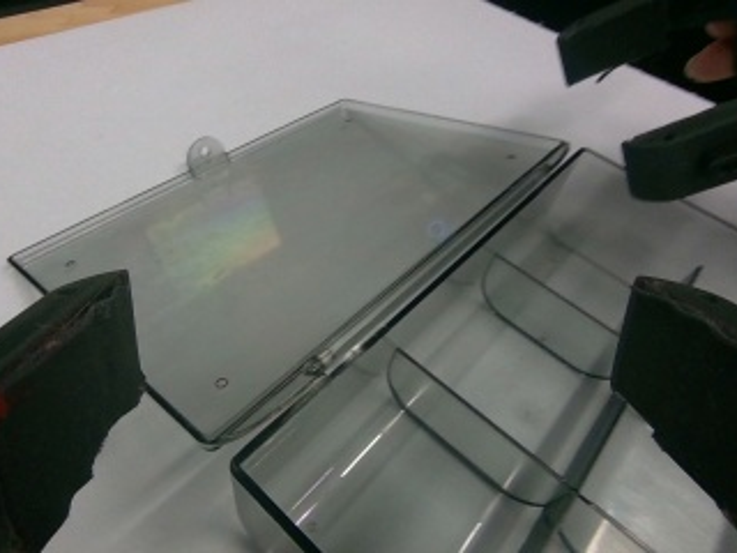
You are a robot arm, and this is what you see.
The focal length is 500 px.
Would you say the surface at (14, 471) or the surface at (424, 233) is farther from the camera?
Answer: The surface at (424, 233)
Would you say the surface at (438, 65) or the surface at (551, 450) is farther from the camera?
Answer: The surface at (438, 65)
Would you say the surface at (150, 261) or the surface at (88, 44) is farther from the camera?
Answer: The surface at (88, 44)
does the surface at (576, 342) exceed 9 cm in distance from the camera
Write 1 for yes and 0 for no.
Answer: 1
